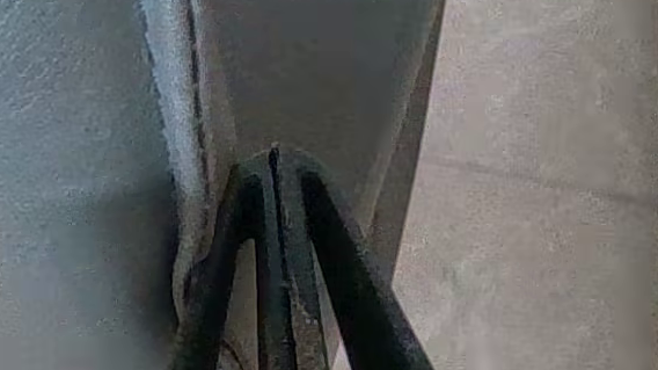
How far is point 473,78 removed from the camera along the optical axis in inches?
46.24

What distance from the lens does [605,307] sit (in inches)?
36.13

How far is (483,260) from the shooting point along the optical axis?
0.95 meters

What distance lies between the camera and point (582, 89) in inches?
45.50

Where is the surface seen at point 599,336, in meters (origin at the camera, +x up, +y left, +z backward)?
(-0.174, -0.305, -0.895)

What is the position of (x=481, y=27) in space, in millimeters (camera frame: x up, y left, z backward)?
(254, -242, -1252)

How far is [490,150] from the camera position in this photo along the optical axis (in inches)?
42.45

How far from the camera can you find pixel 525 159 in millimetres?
1065

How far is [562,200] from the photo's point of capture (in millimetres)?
1021

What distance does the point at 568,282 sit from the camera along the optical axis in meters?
0.94

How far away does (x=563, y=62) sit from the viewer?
1.20 m
